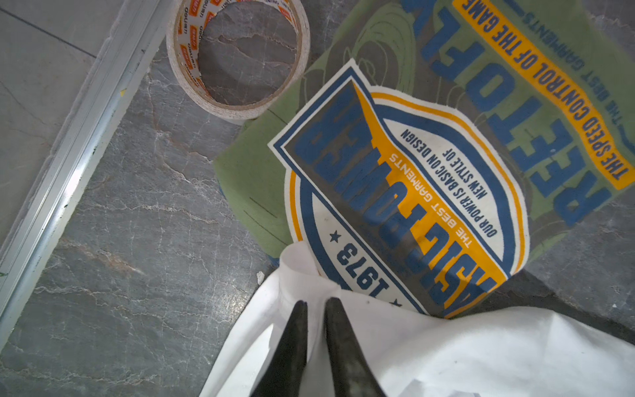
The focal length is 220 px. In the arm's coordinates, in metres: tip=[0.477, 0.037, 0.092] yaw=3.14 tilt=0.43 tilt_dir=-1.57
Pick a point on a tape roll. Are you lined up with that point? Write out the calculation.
Tape roll: at (190, 86)
Where the gripper would land: (315, 318)
Gap right in the picture ≈ -0.078 m
Gap up in the picture ≈ 0.111 m
Picture right, in the arm's axes = (cos(yaw), sin(yaw)) = (cos(3.14), sin(3.14)) = (-1.000, 0.002)
Picture up, in the arm's axes = (-sin(yaw), cos(yaw)) = (-0.002, -1.000)
Move = gap right × picture right + gap up × picture up = -0.078 × (-1.000, 0.002) + 0.111 × (-0.002, -1.000) = (0.078, -0.111) m
Goal = tip + move = (0.477, 0.037) + (0.078, -0.111) = (0.555, -0.074) m
Distance to move = √(0.078² + (-0.111)²) = 0.136 m
Lined up (within 0.02 m)? 0.136 ≥ 0.02, so no
